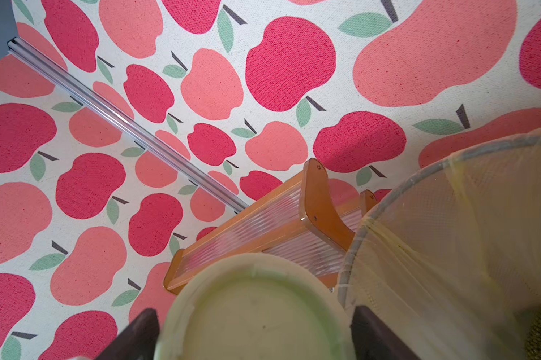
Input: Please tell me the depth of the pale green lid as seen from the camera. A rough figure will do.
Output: ~0.09m
